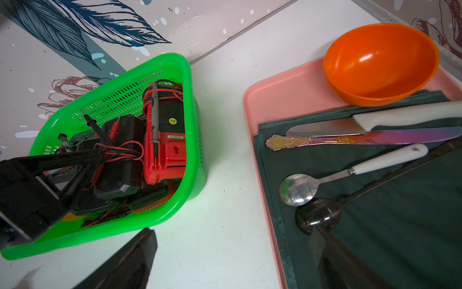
The left/right displacement of the orange bowl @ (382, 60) relative to the tool tip is 0.20 m right.
Right now, the pink tray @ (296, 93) is 0.26 m from the gripper tips.
The gap from the gripper tips to the green basket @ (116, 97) is around 0.37 m.
The fingertips would come level with the orange bowl after a forward move of 0.18 m.
In the tool frame, the up-or-down offset from the tool line to the orange bowl is 0.08 m up.
